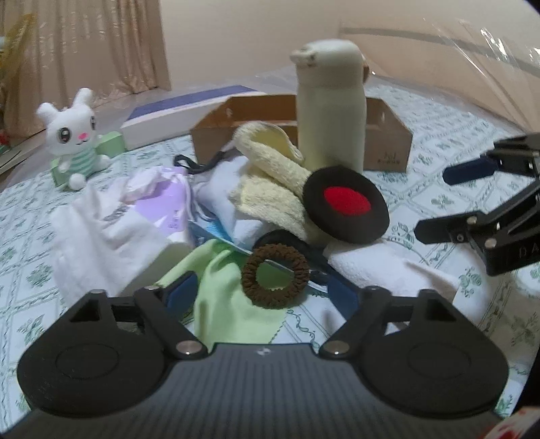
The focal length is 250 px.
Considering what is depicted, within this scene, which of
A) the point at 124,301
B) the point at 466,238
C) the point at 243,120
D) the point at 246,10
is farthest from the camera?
the point at 246,10

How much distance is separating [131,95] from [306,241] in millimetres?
1959

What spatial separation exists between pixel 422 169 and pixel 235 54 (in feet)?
4.216

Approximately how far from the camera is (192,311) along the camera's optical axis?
0.184 meters

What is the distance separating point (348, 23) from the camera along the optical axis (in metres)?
1.341

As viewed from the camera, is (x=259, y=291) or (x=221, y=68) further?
(x=221, y=68)

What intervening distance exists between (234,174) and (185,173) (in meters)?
0.057

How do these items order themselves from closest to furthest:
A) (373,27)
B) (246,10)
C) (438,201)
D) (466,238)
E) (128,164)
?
(466,238), (438,201), (128,164), (246,10), (373,27)

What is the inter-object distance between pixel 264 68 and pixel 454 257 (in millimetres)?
1493

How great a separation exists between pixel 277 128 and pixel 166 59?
4.046 ft

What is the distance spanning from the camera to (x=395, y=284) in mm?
161

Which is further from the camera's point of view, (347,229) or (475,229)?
(347,229)

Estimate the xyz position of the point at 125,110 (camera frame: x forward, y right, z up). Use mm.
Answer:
(917, -599, 448)

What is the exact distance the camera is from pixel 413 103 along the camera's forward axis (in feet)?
2.370

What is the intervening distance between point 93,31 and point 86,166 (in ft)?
5.820

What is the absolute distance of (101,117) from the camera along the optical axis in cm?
93.5

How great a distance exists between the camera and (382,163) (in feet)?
1.092

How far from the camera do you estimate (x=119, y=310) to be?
3.20 inches

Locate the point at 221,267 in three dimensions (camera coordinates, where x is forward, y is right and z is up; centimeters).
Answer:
(19.3, -3.2, -4.2)

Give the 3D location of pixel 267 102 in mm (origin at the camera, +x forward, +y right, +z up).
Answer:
(509, 10, 241)

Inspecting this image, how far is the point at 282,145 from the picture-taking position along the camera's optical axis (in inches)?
8.92

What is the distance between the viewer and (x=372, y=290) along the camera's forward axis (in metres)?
0.096

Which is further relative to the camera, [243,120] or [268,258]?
[243,120]
